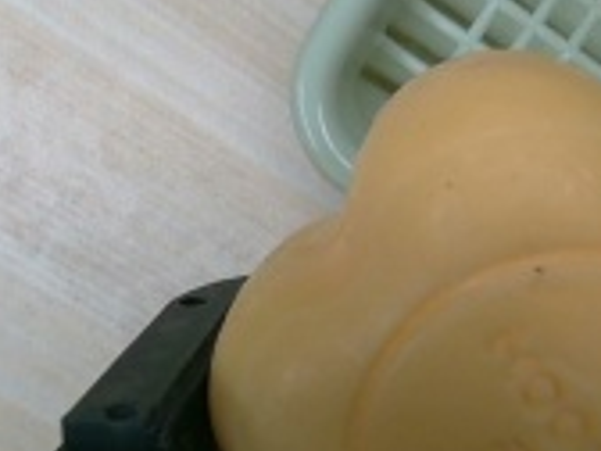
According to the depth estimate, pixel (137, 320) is 19.6 cm from the camera.
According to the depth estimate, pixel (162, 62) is 18.6 cm from the camera.
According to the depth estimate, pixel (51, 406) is 20.3 cm from the camera.
